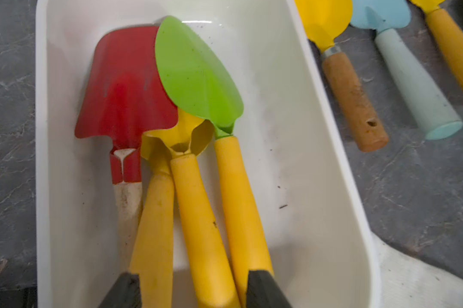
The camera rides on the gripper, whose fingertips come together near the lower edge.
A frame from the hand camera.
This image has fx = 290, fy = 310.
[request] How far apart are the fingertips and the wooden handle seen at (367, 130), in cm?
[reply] 18.8 cm.
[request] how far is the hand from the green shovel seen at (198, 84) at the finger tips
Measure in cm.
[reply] 13.0 cm.
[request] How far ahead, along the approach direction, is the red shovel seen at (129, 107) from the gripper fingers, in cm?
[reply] 11.2 cm.
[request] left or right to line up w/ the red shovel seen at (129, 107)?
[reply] Left.
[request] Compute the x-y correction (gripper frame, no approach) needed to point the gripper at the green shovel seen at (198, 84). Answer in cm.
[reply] Right 0.6 cm / up 2.3 cm.
